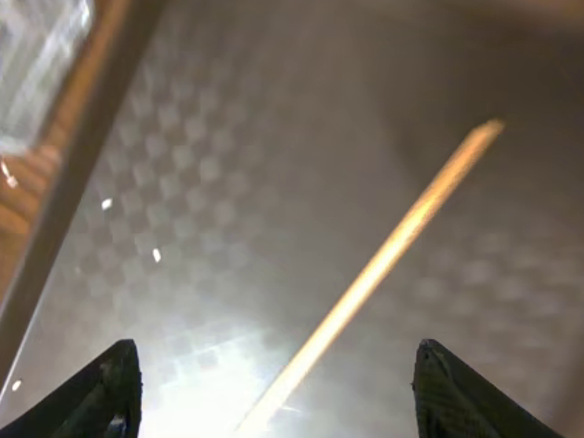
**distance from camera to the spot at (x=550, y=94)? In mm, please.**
Looks like 222 mm.

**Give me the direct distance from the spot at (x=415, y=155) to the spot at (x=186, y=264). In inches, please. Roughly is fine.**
Around 5 in.

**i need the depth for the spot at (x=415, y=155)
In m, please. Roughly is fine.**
The spot at (x=415, y=155) sits about 0.23 m away.

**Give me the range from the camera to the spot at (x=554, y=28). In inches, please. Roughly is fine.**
It's 9 in away.

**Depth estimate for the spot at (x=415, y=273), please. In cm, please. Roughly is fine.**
That's 23 cm.

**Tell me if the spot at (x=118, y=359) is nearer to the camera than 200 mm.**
yes

